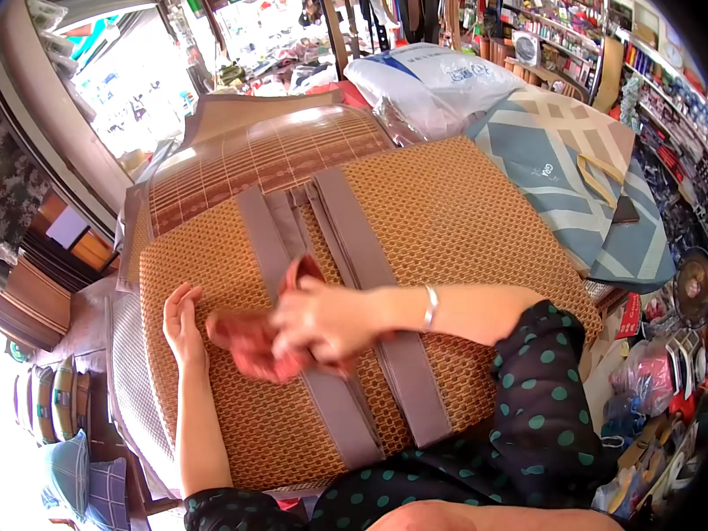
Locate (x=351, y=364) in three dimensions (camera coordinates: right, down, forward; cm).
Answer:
(-0.2, 12.8, 33.5)

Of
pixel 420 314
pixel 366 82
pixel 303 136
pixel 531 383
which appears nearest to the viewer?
pixel 531 383

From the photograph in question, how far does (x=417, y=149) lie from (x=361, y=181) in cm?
15.0

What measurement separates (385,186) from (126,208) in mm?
612

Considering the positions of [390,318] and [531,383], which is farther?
[390,318]

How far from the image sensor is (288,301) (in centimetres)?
33.6

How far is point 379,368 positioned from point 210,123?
837 millimetres

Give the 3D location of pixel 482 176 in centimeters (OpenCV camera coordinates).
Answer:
(25.4, -17.2, 47.1)

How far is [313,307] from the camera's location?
325 mm

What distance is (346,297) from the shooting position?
1.107 ft

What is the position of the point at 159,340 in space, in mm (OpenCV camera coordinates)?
(-329, 130, 366)

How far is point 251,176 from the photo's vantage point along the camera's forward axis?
535 millimetres

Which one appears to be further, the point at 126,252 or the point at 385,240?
the point at 126,252

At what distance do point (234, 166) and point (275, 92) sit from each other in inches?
41.31

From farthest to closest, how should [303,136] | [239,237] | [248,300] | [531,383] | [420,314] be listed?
[303,136], [239,237], [248,300], [420,314], [531,383]

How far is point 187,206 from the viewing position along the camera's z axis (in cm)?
50.6

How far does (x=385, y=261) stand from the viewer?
396 millimetres

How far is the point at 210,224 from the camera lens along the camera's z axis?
0.45 metres

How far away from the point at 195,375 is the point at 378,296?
27.5 centimetres

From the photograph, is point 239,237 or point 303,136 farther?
point 303,136

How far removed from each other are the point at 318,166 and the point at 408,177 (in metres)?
0.19

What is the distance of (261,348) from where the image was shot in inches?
12.62

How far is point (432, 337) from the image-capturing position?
34.4 cm
